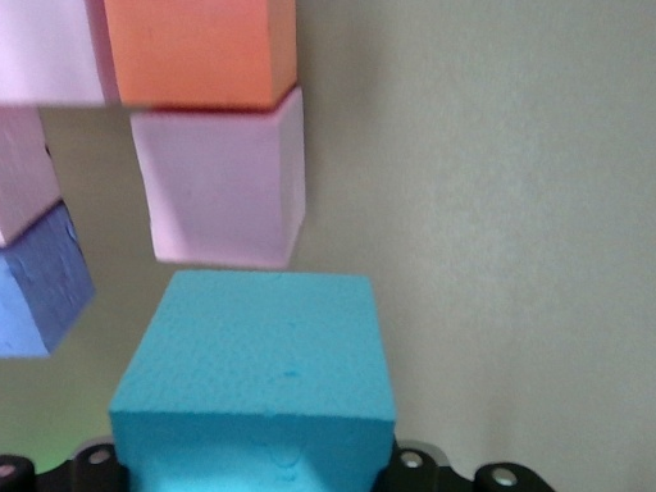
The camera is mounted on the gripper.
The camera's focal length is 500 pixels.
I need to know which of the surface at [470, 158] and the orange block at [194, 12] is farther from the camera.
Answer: The surface at [470, 158]
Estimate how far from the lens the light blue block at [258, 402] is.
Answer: About 10.2 cm
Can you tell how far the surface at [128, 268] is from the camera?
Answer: About 29.0 cm
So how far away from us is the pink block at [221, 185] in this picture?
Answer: About 19.6 cm
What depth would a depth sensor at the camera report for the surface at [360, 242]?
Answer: About 26.6 cm
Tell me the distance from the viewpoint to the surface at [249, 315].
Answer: About 13.0 cm
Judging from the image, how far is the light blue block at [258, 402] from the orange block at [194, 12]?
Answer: About 13.4 cm
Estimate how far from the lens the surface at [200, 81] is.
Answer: About 17.8 cm
